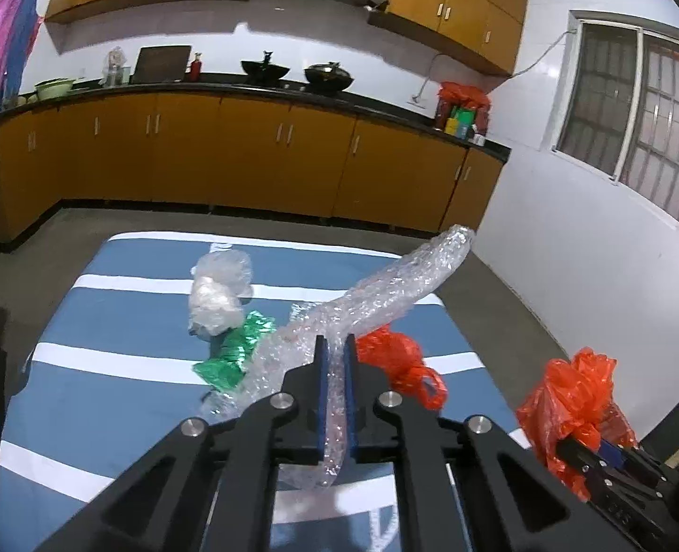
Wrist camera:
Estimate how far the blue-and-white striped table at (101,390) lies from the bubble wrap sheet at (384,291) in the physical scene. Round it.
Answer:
Straight line: 0.3 meters.
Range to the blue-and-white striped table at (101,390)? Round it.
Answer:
It's 0.2 meters away.
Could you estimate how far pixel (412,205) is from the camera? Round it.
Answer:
It's 1.8 meters away.
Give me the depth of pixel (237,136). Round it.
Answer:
About 1.4 meters from the camera.
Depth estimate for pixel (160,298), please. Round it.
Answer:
About 0.3 meters.
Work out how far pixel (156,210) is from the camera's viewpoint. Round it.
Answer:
I'd estimate 1.5 meters.
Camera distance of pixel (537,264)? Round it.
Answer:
Approximately 1.5 meters.
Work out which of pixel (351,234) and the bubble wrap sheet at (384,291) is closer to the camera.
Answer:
The bubble wrap sheet at (384,291) is closest.
